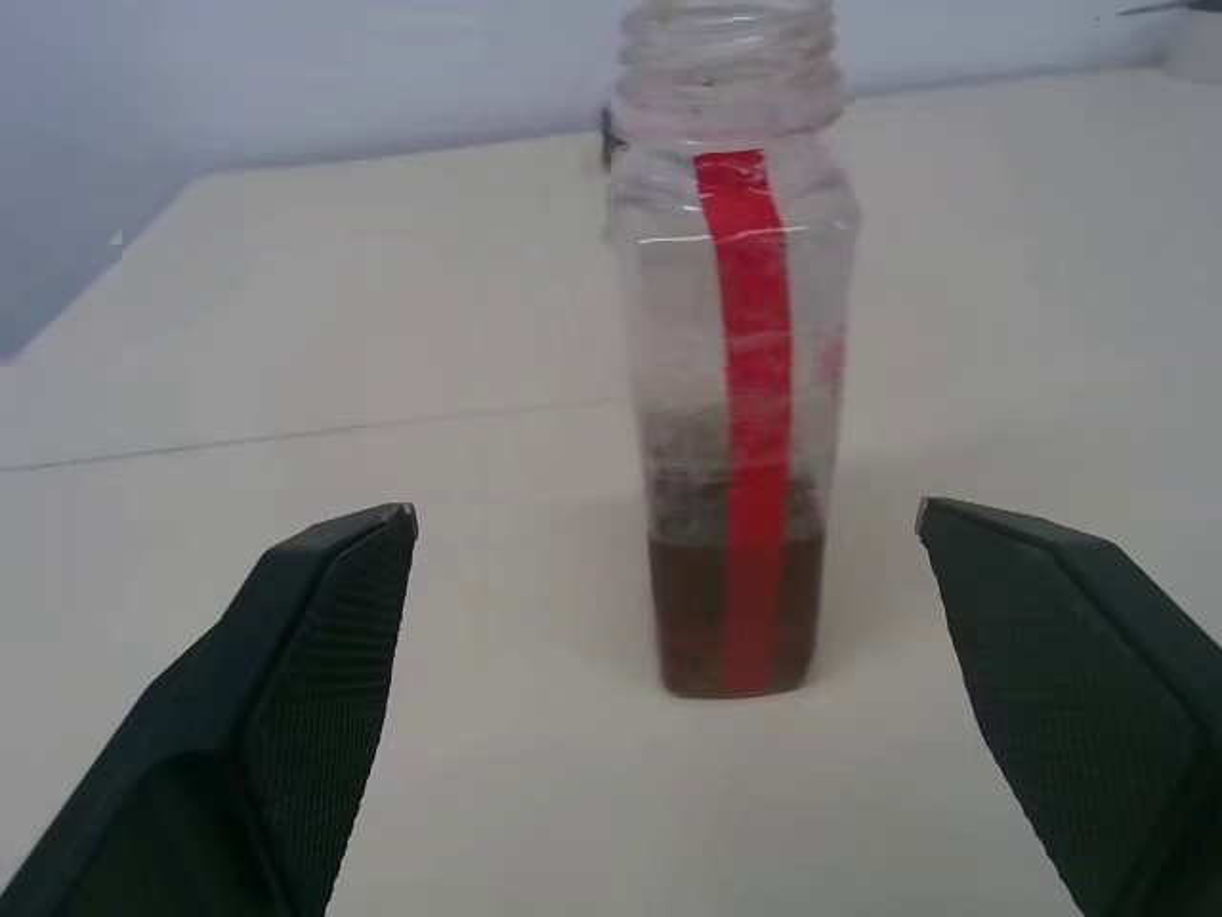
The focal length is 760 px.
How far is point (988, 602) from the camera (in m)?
0.09
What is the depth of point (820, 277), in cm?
13.8
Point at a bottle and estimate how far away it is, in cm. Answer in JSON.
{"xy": [732, 228], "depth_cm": 13.3}
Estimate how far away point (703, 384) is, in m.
0.15
